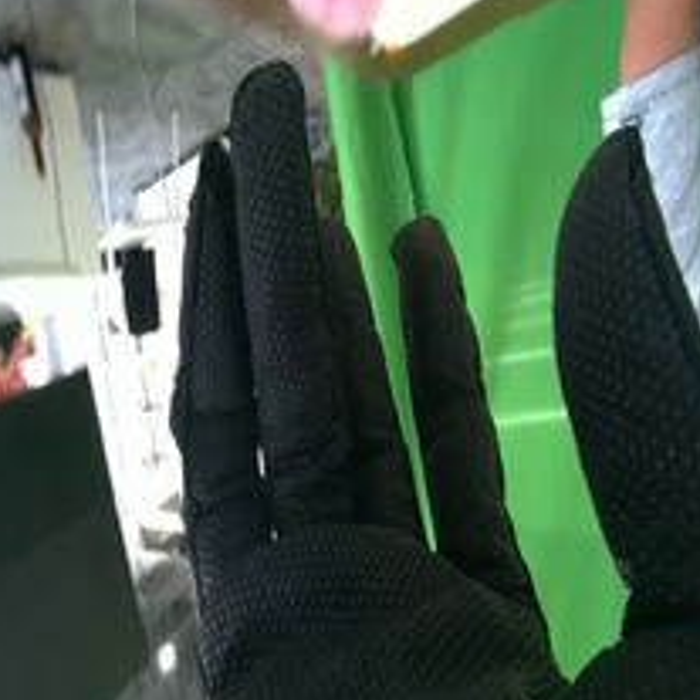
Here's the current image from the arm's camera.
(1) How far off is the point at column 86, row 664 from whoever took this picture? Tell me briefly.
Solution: I'd say 25.5 inches.
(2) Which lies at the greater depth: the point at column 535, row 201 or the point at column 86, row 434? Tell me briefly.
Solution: The point at column 535, row 201 is the farther one.
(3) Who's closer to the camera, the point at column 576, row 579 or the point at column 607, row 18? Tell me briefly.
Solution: The point at column 607, row 18 is closer to the camera.
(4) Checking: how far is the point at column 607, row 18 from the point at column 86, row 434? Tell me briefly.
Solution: Around 48.9 inches, point to point.
